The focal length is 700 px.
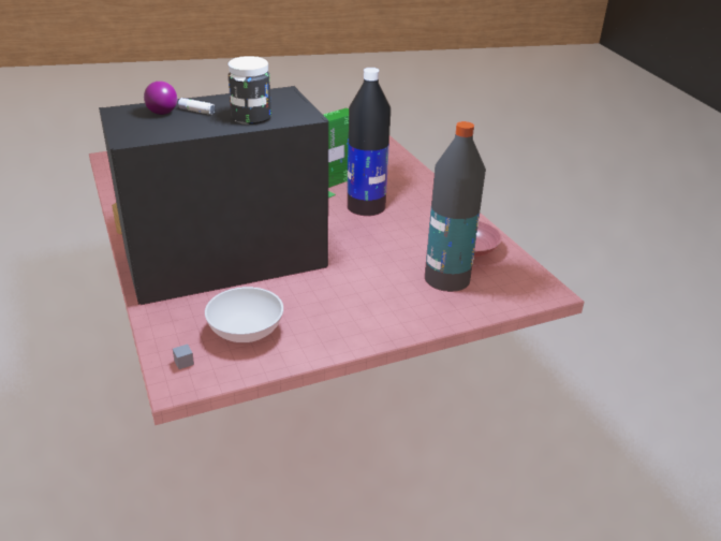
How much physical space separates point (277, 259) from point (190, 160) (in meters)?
0.263

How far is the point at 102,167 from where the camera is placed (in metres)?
1.708

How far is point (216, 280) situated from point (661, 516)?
1226 millimetres

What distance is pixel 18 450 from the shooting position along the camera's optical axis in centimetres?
180.5

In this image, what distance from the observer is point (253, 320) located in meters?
1.208

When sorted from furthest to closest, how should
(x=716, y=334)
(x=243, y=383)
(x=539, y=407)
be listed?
(x=716, y=334) > (x=539, y=407) > (x=243, y=383)

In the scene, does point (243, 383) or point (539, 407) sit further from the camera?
point (539, 407)

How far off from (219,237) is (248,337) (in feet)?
0.692

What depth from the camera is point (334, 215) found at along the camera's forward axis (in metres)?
1.540

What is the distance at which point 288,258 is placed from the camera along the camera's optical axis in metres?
1.313

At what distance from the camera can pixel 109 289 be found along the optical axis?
7.943 feet

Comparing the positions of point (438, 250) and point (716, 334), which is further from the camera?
point (716, 334)

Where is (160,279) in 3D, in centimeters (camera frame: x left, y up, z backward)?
(35.6, -1.6, -122.9)

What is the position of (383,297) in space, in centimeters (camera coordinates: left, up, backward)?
(-4.2, -5.0, -128.3)

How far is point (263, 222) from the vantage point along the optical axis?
125.1 cm

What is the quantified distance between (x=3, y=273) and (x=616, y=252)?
2295 millimetres

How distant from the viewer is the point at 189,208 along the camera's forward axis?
46.43 inches
